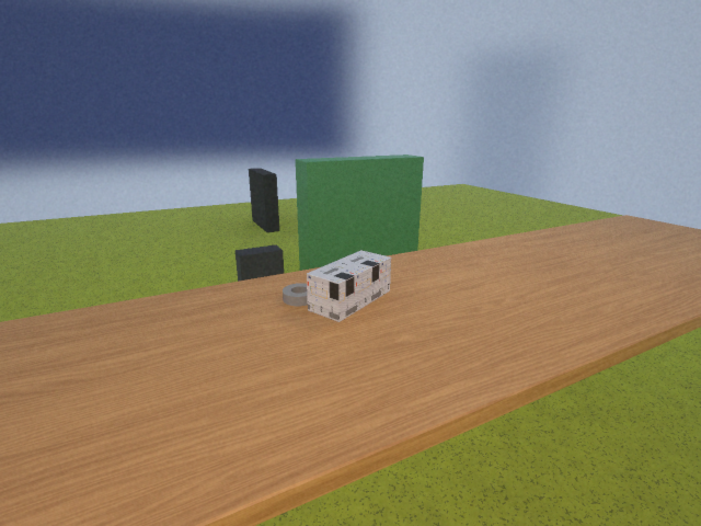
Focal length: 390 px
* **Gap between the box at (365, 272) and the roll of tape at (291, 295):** 1.5 cm
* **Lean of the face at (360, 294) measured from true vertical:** 0°
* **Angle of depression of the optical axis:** 20°
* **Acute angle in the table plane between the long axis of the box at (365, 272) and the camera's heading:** 37°
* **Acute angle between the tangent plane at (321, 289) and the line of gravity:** 0°
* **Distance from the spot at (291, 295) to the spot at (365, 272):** 14.4 cm
